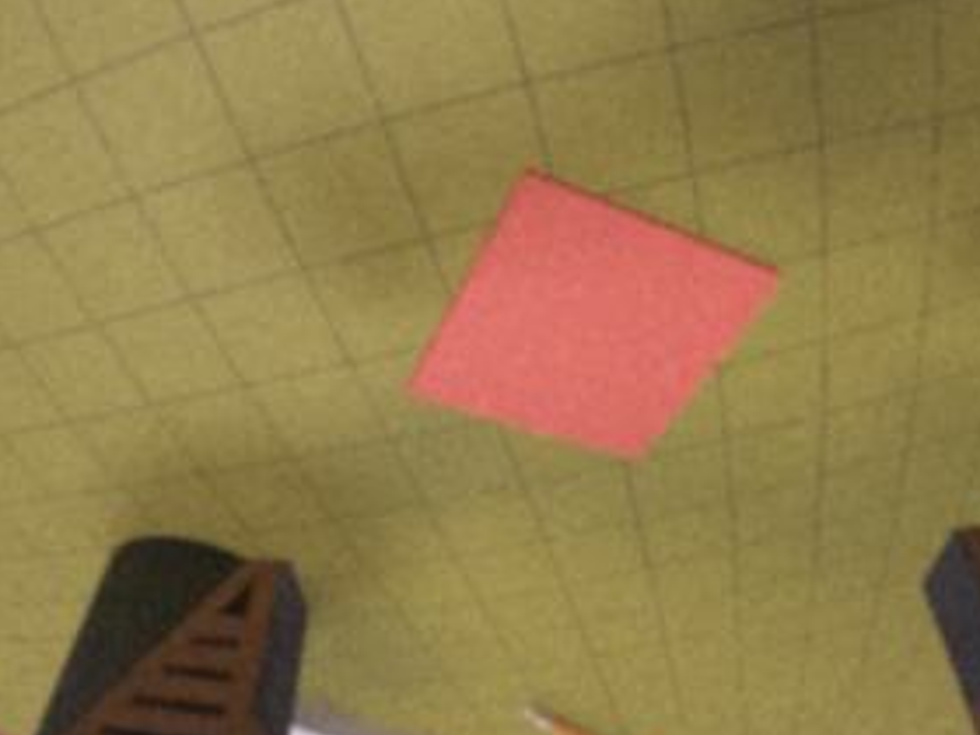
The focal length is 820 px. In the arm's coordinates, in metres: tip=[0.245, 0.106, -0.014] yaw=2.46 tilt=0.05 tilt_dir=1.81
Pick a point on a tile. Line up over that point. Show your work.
Tile: pixel (589, 320)
Where the gripper would land: (594, 355)
Gap right in the image ≈ -0.002 m
Gap up in the image ≈ 0.009 m
Image right, in the arm's axes = (cos(yaw), sin(yaw)) = (cos(2.46), sin(2.46)) = (-0.777, 0.630)
Image up, in the arm's axes = (-sin(yaw), cos(yaw)) = (-0.630, -0.777)
Move = gap right × image right + gap up × image up = -0.002 × (-0.777, 0.630) + 0.009 × (-0.630, -0.777) = (-0.004, -0.008) m
New position = tip + move = (0.245, 0.106) + (-0.004, -0.008) = (0.241, 0.098) m
Distance to move = √((-0.004)² + (-0.008)²) = 0.009 m
Lined up before the move (within 0.02 m)? 0.009 < 0.02, so yes
